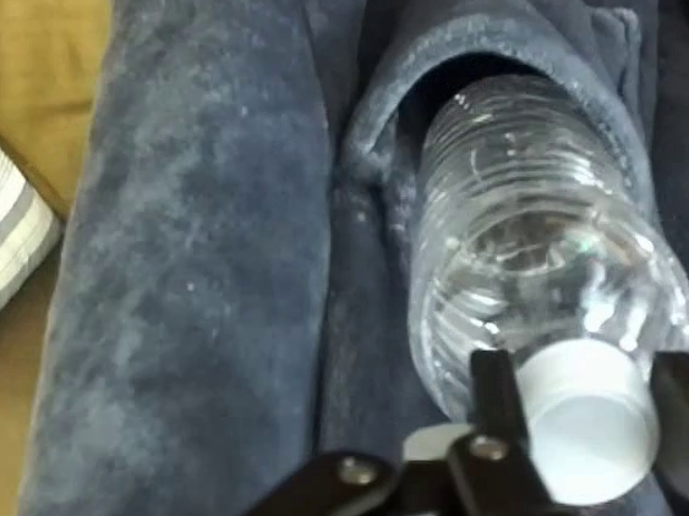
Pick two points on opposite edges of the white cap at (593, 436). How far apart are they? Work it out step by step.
Actual size: about 3.0 cm
Edge pixels: (576, 338), (605, 501)
Apparent size = sqrt((605 - 576)^2 + (501 - 338)^2) = 166 px
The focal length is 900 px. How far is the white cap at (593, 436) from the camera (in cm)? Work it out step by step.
Distance = focal length * actual size / apparent size = 900 * 3.0 / 166 = 16.3 cm
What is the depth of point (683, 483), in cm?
14.8
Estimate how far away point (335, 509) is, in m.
0.112
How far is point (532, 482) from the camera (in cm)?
11.9
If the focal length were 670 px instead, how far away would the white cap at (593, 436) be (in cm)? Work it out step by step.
Distance = focal length * actual size / apparent size = 670 * 3.0 / 166 = 12.1 cm
